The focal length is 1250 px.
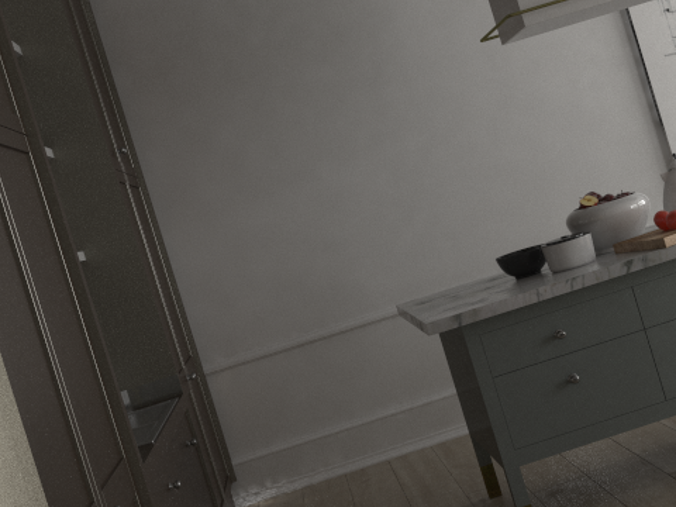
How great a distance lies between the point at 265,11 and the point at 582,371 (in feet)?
8.19

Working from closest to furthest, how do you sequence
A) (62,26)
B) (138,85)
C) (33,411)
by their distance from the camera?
(33,411)
(62,26)
(138,85)

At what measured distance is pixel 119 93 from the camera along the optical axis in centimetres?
541

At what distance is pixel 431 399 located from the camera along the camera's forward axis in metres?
5.49

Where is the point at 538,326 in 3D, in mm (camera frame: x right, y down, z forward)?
(587, 212, 3642)

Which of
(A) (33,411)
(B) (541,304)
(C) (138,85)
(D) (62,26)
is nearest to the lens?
(A) (33,411)

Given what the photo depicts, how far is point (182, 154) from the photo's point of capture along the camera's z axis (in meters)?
5.43

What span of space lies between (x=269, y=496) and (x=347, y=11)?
2.13 meters

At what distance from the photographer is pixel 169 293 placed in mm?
5313

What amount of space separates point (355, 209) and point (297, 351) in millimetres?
671

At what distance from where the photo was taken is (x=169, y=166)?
214 inches

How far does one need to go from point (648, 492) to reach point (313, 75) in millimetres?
2470

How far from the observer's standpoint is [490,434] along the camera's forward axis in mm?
3725

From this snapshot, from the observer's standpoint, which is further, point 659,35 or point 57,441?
point 659,35

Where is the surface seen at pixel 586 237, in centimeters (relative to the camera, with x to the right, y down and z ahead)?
(76, -5, 378)

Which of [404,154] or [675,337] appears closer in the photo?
[675,337]

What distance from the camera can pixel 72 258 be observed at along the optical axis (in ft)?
9.85

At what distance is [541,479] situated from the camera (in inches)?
171

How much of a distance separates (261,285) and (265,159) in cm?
55

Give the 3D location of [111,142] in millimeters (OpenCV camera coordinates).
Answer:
(-874, -429, 4852)

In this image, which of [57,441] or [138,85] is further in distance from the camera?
[138,85]

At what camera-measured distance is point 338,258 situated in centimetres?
548

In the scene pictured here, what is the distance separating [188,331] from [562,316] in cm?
219
